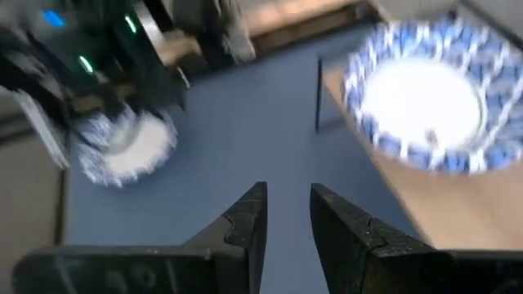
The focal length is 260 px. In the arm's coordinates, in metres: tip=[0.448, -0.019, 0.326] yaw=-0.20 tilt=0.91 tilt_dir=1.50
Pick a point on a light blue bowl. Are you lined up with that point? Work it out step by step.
Light blue bowl: at (458, 45)
Going straight down, the gripper lands at: (304, 274)
Error right in the picture: about 0.201 m
Error up in the picture: about 0.223 m
Picture right, in the arm's axes = (cos(yaw), sin(yaw)) = (cos(-0.20), sin(-0.20)) = (0.980, -0.199)
Picture up, in the arm's axes = (-sin(yaw), cos(yaw)) = (0.199, 0.980)
Move = error right * picture right + error up * picture up = 0.201 * (0.980, -0.199) + 0.223 * (0.199, 0.980) = (0.241, 0.179) m
New position = tip + move = (0.448, -0.019) + (0.241, 0.179) = (0.689, 0.160) m
Distance to move = sqrt(0.241^2 + 0.179^2) = 0.300 m
Lined up (within 0.02 m)? 0.300 >= 0.02, so no
